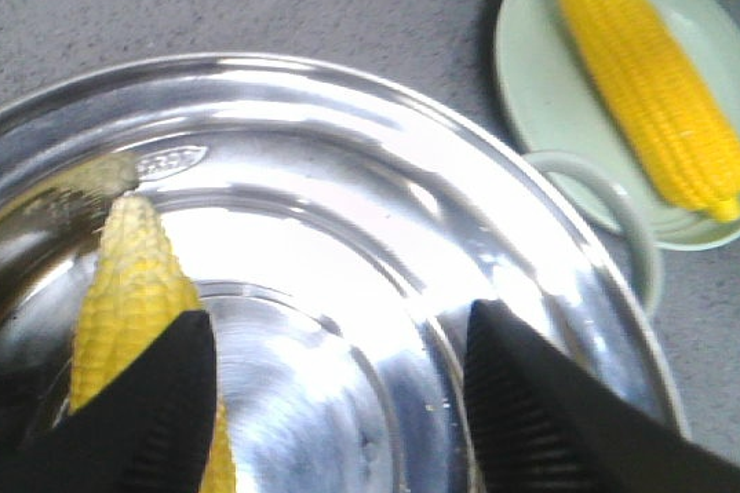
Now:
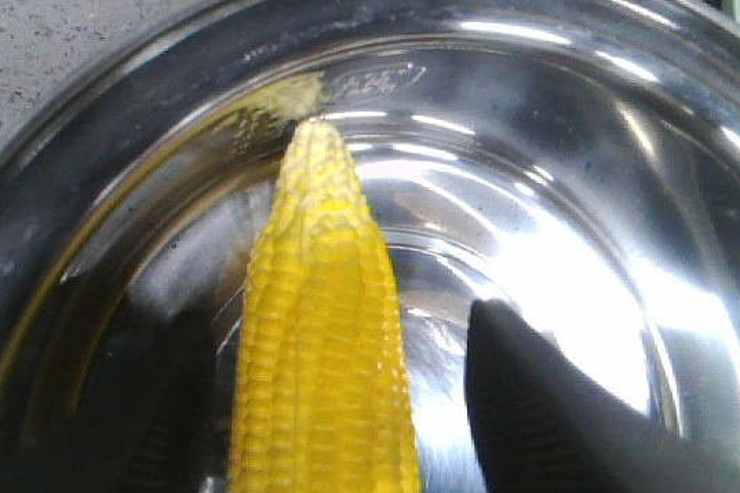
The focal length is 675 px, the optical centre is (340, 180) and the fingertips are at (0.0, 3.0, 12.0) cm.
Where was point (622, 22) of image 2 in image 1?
[351, 105]
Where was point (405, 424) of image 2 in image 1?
[218, 443]
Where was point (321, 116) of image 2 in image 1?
[135, 191]
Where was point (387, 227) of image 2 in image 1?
[206, 281]
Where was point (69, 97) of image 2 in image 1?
out of view
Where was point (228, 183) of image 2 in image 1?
[66, 254]
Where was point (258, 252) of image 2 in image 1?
[81, 313]
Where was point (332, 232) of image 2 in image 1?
[144, 288]
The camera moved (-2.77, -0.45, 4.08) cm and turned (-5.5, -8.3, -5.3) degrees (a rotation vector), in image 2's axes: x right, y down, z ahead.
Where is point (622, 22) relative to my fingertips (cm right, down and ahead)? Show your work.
Same point in image 1: (351, 105)
Lens distortion: small
Corrected for the turn = (351, 105) rotated by (5.5, 8.3, 5.3) degrees = (461, 43)
Shift in x = 461 - 622 = -161 px
Pixels from centre = 461 - 340 = 121 px
Depth = (focal length · move right - pixels from centre · move ahead) / shift = (675 · (-2.77) - 121 · 4.08) / (-161) = (-1869.75 - 493.68) / (-161) = -2363.43 / (-161) = 14.7 cm
Right of the camera = (x - centre x) · depth / focal length = (622 - 340) · 14.7 / 675 = 6.1 cm
Down from the camera = (y - centre y) · depth / focal length = (22 - 180) · 14.7 / 675 = -3.4 cm
From the fingertips = (right, down, depth) - fingertips = (6.1, -3.4, 14.7) - (0.0, 3.0, 12.0) = (6.1, -6.4, 2.7) cm
Between the fingers? no
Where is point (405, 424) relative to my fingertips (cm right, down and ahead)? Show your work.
Same point in image 1: (218, 443)
Lens distortion: small
Corrected for the turn = (218, 443) rotated by (5.5, 8.3, 5.3) degrees = (300, 360)
Shift in x = 300 - 405 = -105 px
Pixels from centre = 300 - 340 = -40 px
Depth = (focal length · move right - pixels from centre · move ahead) / shift = (675 · (-2.77) - (-40) · 4.08) / (-105) = (-1869.75 - (-163.2)) / (-105) = -1706.55 / (-105) = 16.3 cm
Right of the camera = (x - centre x) · depth / focal length = (405 - 340) · 16.3 / 675 = 1.6 cm
Down from the camera = (y - centre y) · depth / focal length = (424 - 180) · 16.3 / 675 = 5.9 cm
From the fingertips = (right, down, depth) - fingertips = (1.6, 5.9, 16.3) - (0.0, 3.0, 12.0) = (1.6, 2.9, 4.3) cm
Between the fingers? no
